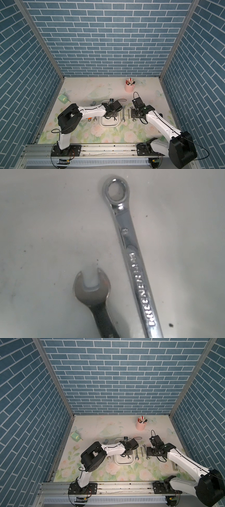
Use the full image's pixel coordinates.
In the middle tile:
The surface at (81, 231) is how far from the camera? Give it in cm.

9.6 cm

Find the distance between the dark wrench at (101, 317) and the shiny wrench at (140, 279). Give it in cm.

2.8 cm

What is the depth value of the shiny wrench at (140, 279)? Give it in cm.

9.7 cm

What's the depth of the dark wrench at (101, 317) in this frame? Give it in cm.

9.5 cm

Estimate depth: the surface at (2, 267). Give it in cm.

9.1 cm

